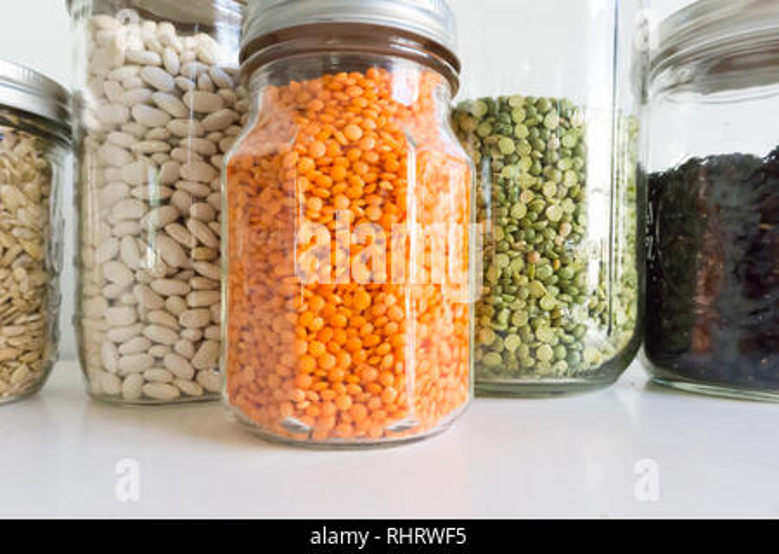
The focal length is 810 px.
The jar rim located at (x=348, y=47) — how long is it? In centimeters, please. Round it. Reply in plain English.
At full length, the jar rim located at (x=348, y=47) measures close to 7 cm.
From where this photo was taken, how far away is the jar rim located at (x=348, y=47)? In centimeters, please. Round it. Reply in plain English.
Measured from the camera, the jar rim located at (x=348, y=47) is 26 cm away.
